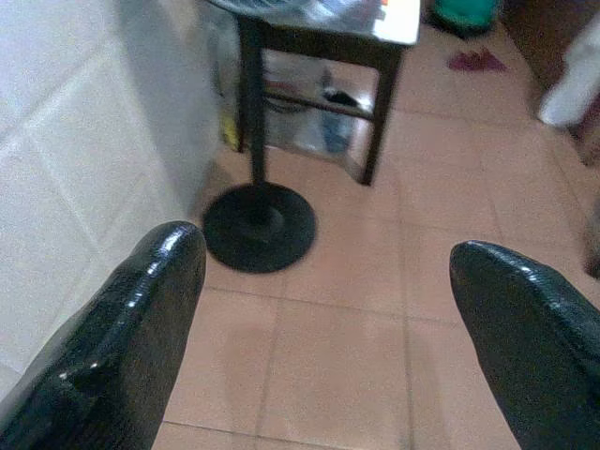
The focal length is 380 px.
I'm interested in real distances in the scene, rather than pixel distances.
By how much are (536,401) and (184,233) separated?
0.261ft

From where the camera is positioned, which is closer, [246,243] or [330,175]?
[246,243]

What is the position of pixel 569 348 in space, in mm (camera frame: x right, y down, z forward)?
(42, 20, 61)

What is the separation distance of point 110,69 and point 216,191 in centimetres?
50.7

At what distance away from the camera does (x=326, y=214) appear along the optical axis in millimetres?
1003

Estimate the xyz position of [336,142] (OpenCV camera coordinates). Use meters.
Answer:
(0.090, -0.241, 1.126)

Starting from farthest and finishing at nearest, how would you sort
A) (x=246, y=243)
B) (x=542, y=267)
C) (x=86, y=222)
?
(x=246, y=243), (x=86, y=222), (x=542, y=267)

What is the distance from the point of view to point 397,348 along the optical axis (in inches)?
31.93

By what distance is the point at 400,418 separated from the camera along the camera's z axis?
2.397 ft

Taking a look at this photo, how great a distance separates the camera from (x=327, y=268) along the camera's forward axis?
0.90 m

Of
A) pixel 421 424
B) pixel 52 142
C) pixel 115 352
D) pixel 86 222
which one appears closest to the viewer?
pixel 115 352

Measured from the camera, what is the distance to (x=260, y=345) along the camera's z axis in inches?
31.18

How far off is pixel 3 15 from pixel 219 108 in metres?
0.70

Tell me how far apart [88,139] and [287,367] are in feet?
1.79

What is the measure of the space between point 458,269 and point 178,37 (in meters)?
0.77

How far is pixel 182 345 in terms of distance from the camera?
0.09 meters

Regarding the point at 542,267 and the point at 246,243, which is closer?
the point at 542,267

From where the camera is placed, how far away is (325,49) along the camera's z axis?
817mm

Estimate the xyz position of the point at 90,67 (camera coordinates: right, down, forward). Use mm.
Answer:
(-276, -200, 485)

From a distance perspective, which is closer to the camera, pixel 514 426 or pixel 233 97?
pixel 514 426

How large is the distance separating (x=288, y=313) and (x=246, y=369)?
14.6 centimetres

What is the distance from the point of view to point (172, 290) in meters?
0.08

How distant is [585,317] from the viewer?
0.06 m
